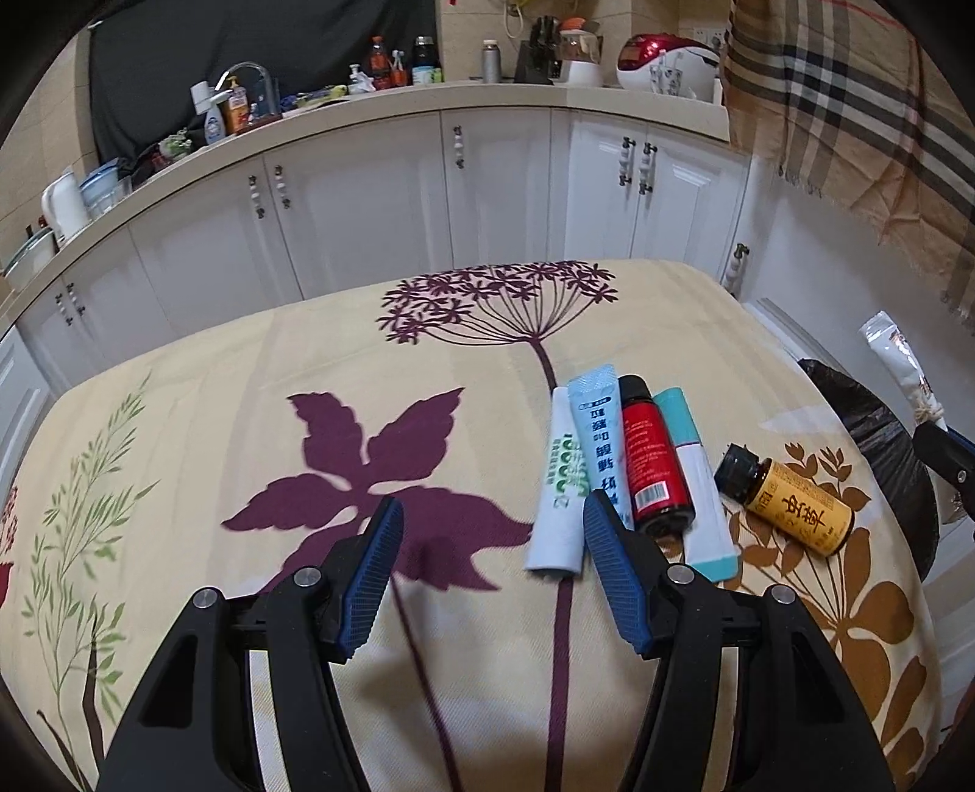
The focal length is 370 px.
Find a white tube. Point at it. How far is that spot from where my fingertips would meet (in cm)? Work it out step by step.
Where the fingertips would meet: pixel (491, 506), depth ≈ 13.1 cm
White tube: pixel (556, 546), depth ≈ 11.7 cm
Forward = object depth - fingertip depth = 11.7 - 13.1 = -1.4 cm
Right of the fingertips ≈ 2.2 cm
Down from the fingertips ≈ 1.1 cm
Distance = √(forward² + right² + down²) = √((-1.4)² + 2.2² + 1.1²) = 2.8 cm
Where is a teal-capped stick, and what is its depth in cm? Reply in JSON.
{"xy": [671, 403], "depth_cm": 15.9}
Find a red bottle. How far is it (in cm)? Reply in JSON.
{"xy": [655, 477], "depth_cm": 12.5}
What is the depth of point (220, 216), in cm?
65.1
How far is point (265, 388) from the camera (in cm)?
19.5
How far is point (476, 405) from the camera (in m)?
0.180
